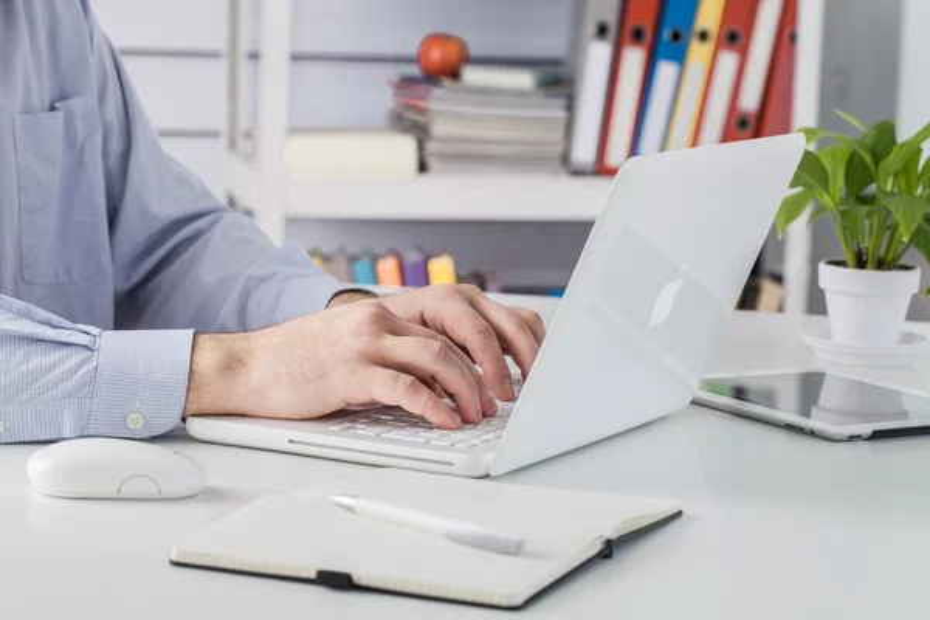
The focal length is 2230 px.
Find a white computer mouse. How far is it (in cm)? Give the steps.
Location: (113, 470)
Edges: (27, 465), (205, 475)
Apparent span = √((205 - 27)² + (475 - 465)²) = 178 px
Real span ≈ 11.4 cm
Distance from the camera = focal length × real span / apparent span = 2230 × 11.4 / 178 = 142.8 cm
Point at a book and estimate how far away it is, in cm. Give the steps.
Location: (416, 552)
Edges: (169, 552), (681, 510)
Apparent span = √((681 - 169)² + (552 - 510)²) = 514 px
Real span ≈ 30.3 cm
Distance from the camera = focal length × real span / apparent span = 2230 × 30.3 / 514 = 131.5 cm
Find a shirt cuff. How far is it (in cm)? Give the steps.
Location: (140, 383)
Edges: (109, 436), (171, 330)
Apparent span = √((171 - 109)² + (436 - 330)²) = 123 px
Real span ≈ 8.8 cm
Distance from the camera = focal length × real span / apparent span = 2230 × 8.8 / 123 = 159.5 cm
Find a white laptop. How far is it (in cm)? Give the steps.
Location: (597, 324)
Edges: (206, 440), (802, 152)
Apparent span = √((802 - 206)² + (440 - 152)²) = 662 px
Real span ≈ 45.6 cm
Distance from the camera = focal length × real span / apparent span = 2230 × 45.6 / 662 = 153.6 cm
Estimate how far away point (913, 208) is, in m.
1.872
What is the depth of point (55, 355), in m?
1.636
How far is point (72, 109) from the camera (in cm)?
210.7
